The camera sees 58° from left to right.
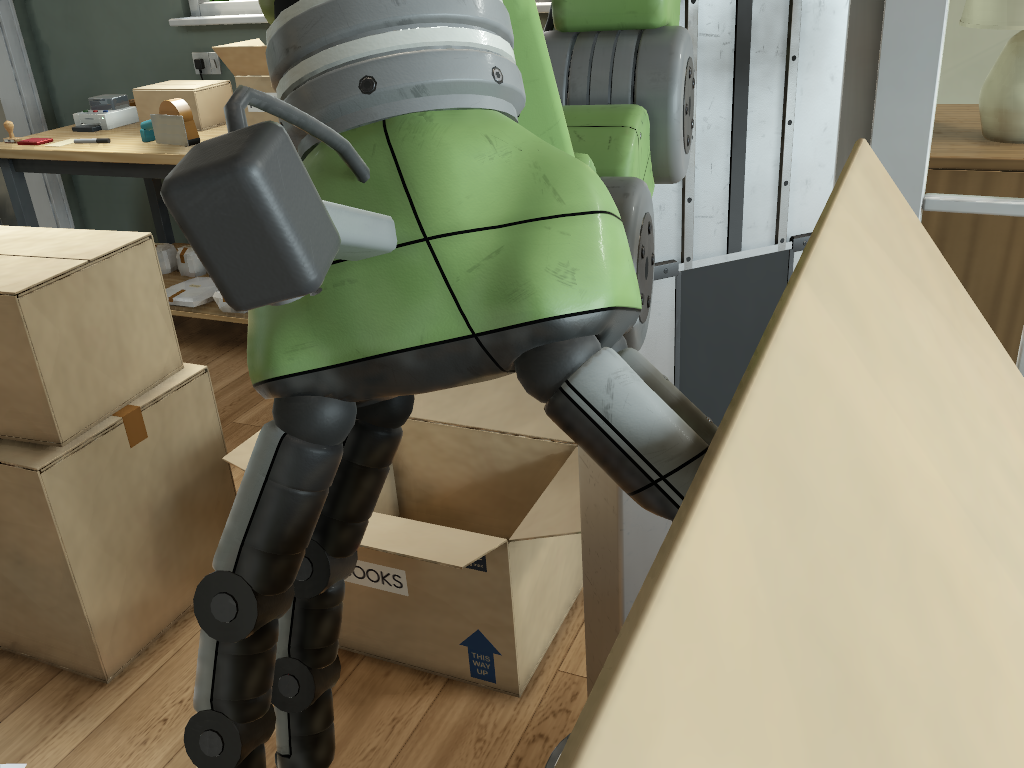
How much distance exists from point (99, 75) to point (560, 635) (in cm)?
331.7

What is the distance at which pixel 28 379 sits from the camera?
1.678 m

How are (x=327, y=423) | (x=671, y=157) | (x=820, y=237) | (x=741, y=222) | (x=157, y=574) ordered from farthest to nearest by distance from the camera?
(x=157, y=574), (x=741, y=222), (x=671, y=157), (x=820, y=237), (x=327, y=423)

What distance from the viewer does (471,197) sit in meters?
0.196

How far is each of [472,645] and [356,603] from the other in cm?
25.6

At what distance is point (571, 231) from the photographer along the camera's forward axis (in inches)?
7.71

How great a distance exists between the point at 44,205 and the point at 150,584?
291.2cm

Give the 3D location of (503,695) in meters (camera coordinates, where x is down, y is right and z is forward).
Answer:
(0.596, -0.016, 1.781)

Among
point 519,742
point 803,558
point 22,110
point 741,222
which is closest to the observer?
point 803,558

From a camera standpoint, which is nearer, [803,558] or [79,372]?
[803,558]

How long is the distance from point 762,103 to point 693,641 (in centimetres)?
84.6

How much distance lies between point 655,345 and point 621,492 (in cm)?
17.2

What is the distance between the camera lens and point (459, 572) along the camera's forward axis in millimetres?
1694

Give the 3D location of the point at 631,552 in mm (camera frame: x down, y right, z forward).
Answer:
(191, 136, 1056)

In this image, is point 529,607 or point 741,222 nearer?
point 741,222

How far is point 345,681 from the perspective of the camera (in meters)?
1.842

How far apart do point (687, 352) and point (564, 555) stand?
3.342ft

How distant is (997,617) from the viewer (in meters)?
0.246

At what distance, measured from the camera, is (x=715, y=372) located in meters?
0.999

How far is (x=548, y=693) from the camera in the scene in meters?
1.778

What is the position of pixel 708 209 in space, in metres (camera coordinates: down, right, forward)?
(-0.173, 0.195, 0.922)

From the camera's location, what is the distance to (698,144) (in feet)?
2.918

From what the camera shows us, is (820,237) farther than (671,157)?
No
